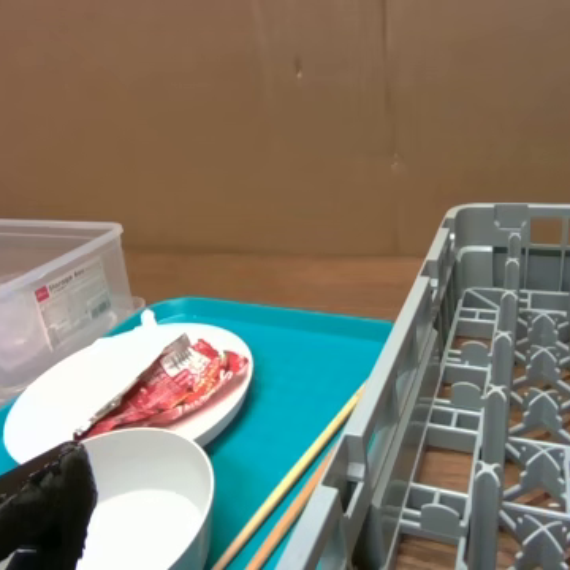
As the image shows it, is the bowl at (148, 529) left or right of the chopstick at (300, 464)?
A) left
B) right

A

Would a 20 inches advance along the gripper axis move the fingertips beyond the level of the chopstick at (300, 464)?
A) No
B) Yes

B

